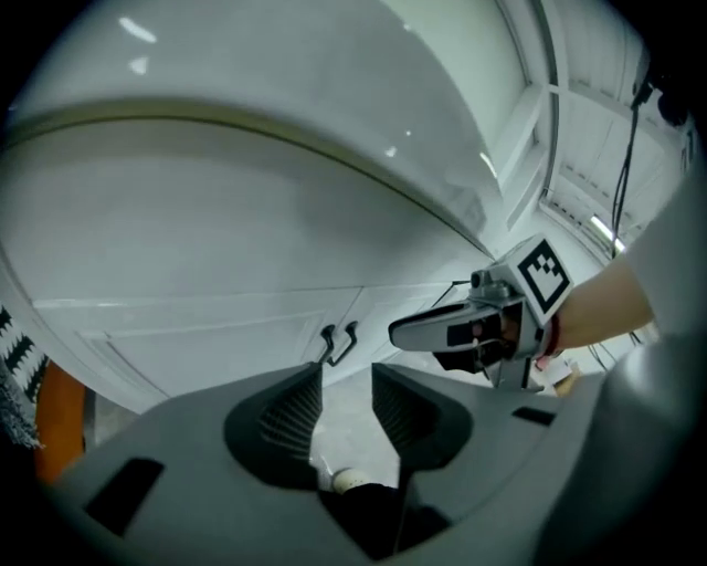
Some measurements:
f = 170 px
[request] how far between the surface at (x=362, y=413) and the surface at (x=270, y=327)
A) 29.2 in B) 51.4 in C) 16.6 in
[reply] A
[request] What's the distance from my viewpoint to the surface at (x=246, y=381)?
A) 2.5 in B) 1.3 in C) 4.9 in D) 9.8 in
[reply] A
[request] Who's closer to the camera, the surface at (x=507, y=278) or the surface at (x=362, y=413)?
A) the surface at (x=507, y=278) B) the surface at (x=362, y=413)
[reply] A
[request] Is it the surface at (x=483, y=347) or the surface at (x=387, y=373) that's closer to the camera?
A) the surface at (x=483, y=347) B) the surface at (x=387, y=373)
[reply] B
[request] From where this photo was taken, how far away is the surface at (x=270, y=327)?
A) 20.5 in B) 5.2 in C) 10.3 in
[reply] B
[request] What is the direct line distance between the surface at (x=507, y=278) and the surface at (x=246, y=381)?
A) 13.7 in B) 9.0 in
[reply] B
[request] Measure the straight-line distance from the surface at (x=387, y=373) to the surface at (x=483, y=347).
A) 2.3 in B) 5.2 in C) 3.4 in D) 1.5 in
[reply] B
